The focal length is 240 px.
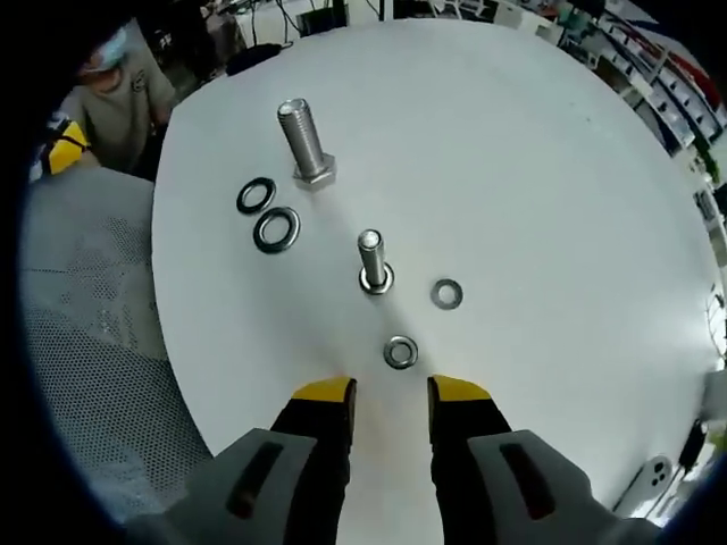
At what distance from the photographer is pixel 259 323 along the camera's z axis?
135 mm

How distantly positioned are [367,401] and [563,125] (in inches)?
14.39

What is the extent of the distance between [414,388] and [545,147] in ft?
0.83

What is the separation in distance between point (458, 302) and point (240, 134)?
262mm

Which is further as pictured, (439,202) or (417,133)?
(417,133)

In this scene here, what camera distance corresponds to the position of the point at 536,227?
0.15 meters

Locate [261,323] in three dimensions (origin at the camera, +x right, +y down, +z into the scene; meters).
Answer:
(-0.076, 0.032, 0.135)

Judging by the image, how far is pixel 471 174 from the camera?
16.6 cm

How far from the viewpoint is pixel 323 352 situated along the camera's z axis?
13.0cm

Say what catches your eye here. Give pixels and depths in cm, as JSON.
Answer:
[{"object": "upright stud", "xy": [373, 260], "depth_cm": 9.8}, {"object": "white worktop", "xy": [545, 170], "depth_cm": 17.0}]

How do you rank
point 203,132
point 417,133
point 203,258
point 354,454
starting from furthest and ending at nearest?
1. point 203,132
2. point 417,133
3. point 203,258
4. point 354,454

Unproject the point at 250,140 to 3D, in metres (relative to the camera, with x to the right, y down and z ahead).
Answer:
(-0.132, -0.131, 0.186)

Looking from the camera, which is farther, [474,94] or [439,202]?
[474,94]

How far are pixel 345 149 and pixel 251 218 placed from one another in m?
0.09

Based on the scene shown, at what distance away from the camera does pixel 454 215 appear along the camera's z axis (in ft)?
0.51

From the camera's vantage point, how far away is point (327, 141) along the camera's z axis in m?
0.18

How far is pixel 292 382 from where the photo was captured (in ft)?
0.41

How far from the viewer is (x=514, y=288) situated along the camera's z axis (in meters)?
0.14
